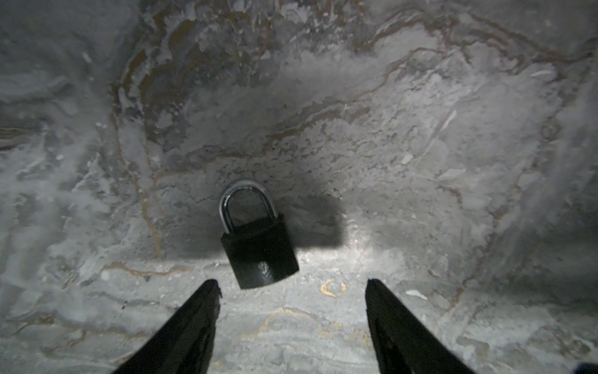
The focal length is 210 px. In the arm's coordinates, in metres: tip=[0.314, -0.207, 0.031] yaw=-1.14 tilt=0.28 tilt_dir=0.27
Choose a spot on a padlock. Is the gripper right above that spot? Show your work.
Padlock: pixel (258, 246)
Going straight down, the gripper lands at: (291, 280)
Gap right in the image ~ -0.015 m
Gap up in the image ~ 0.019 m
Image right, in the arm's axes = (cos(yaw), sin(yaw)) = (cos(-1.14), sin(-1.14)) = (0.418, -0.909)
Image up, in the arm's axes = (-sin(yaw), cos(yaw)) = (0.909, 0.418)
Move = gap right * image right + gap up * image up = -0.015 * (0.418, -0.909) + 0.019 * (0.909, 0.418) = (0.011, 0.022) m
Target = tip + move = (0.314, -0.207) + (0.011, 0.022) = (0.325, -0.185) m
Length of the move = sqrt(0.011**2 + 0.022**2) = 0.025 m
Lined up (within 0.02 m)? 0.025 >= 0.02, so no
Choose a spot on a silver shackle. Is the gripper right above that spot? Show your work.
Silver shackle: pixel (244, 183)
Going straight down, the gripper lands at: (291, 280)
Gap right in the image ~ -0.022 m
Gap up in the image ~ 0.044 m
Image right, in the arm's axes = (cos(yaw), sin(yaw)) = (cos(-1.14), sin(-1.14)) = (0.418, -0.909)
Image up, in the arm's axes = (-sin(yaw), cos(yaw)) = (0.909, 0.418)
Move = gap right * image right + gap up * image up = -0.022 * (0.418, -0.909) + 0.044 * (0.909, 0.418) = (0.031, 0.038) m
Target = tip + move = (0.314, -0.207) + (0.031, 0.038) = (0.345, -0.169) m
Length of the move = sqrt(0.031**2 + 0.038**2) = 0.049 m
Lined up (within 0.02 m)? 0.049 >= 0.02, so no
